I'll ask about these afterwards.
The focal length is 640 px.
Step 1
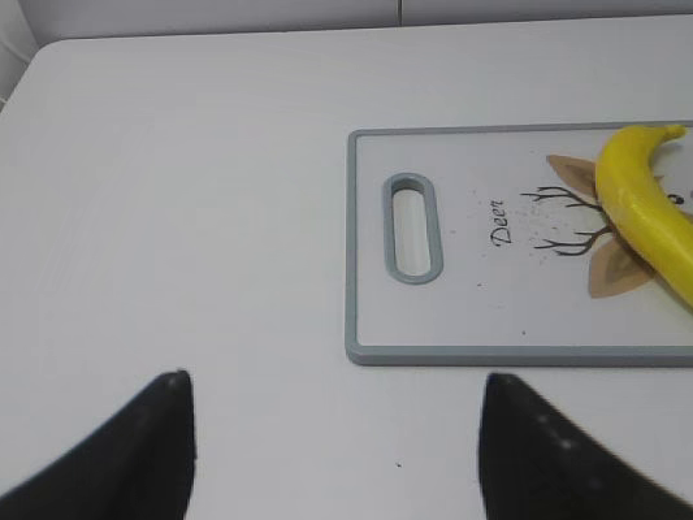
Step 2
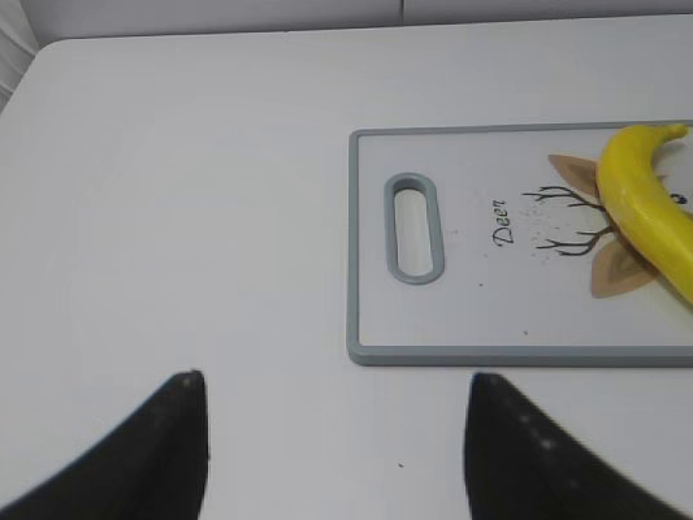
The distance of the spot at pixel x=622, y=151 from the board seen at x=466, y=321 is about 178 mm.
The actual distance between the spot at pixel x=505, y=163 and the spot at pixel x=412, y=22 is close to 246 mm.
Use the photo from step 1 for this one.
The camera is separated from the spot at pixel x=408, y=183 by 499 mm.
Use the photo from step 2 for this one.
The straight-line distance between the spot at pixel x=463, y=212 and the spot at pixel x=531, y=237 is 51 mm.
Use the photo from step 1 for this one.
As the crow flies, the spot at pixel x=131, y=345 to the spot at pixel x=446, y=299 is 208 mm.
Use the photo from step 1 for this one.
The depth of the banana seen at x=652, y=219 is 424 mm.
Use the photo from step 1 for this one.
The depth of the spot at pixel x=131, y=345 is 414 mm.
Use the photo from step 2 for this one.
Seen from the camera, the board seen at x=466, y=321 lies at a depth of 410 mm.
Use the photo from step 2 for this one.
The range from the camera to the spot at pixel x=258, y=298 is 435 mm.
